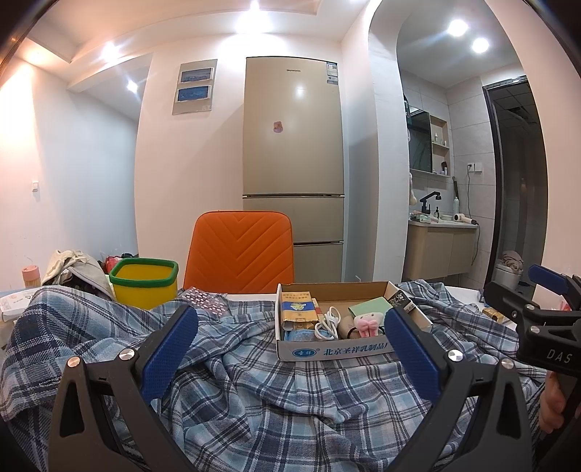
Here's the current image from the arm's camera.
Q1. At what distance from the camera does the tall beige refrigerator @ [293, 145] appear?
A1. Around 103.3 cm.

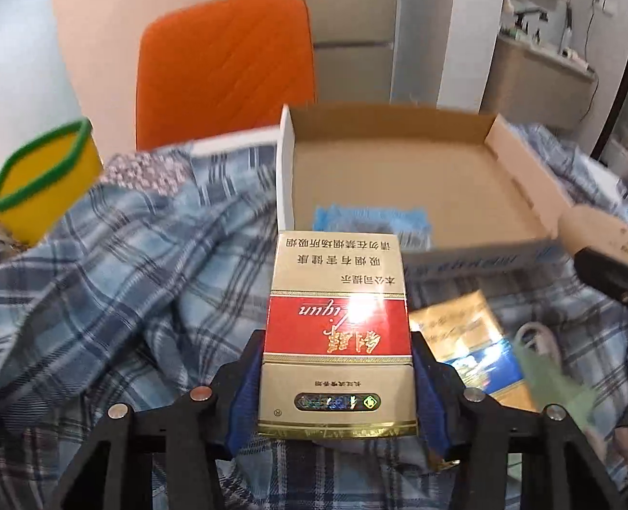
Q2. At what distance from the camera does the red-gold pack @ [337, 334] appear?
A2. Around 10.5 cm.

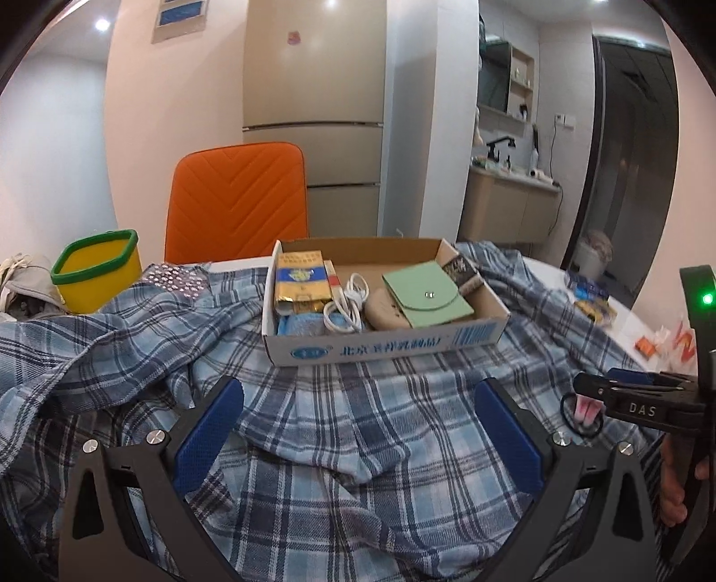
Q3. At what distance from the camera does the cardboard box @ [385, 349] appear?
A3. Around 24.2 cm.

